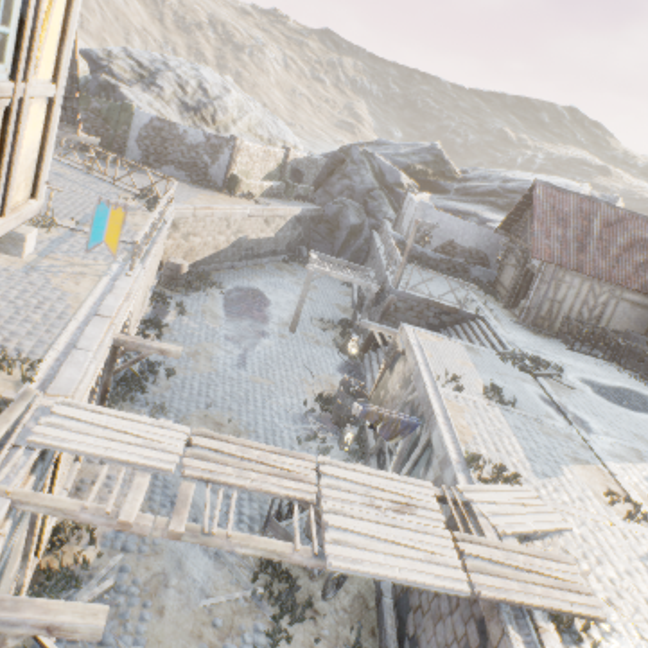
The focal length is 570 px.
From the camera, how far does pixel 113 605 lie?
10.4m

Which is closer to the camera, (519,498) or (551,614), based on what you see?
(551,614)

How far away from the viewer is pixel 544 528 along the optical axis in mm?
10060

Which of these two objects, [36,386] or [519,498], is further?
[519,498]

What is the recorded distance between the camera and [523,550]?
9.14m

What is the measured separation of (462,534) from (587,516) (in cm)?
374

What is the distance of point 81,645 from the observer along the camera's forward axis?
9.60 meters

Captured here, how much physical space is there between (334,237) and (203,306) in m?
14.5

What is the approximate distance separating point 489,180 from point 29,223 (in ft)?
121

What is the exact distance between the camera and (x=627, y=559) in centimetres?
1032

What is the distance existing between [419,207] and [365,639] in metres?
22.8

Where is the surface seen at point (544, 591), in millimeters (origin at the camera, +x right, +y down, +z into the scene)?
(3150, 3754, 8397)

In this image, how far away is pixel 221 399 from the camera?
58.8ft

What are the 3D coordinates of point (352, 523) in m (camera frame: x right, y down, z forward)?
(0.43, 2.83, 8.55)

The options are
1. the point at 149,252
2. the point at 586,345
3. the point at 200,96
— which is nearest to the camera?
the point at 149,252

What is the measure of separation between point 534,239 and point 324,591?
693 inches

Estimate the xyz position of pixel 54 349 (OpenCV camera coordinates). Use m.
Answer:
(-4.96, 0.41, 10.87)

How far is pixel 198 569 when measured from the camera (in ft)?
38.3

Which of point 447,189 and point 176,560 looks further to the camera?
point 447,189

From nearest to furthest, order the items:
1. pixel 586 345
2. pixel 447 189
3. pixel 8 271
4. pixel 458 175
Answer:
pixel 8 271 < pixel 586 345 < pixel 447 189 < pixel 458 175

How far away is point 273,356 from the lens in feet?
72.3

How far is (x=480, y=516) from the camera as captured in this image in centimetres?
978

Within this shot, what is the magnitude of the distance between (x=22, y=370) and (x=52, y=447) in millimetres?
2229
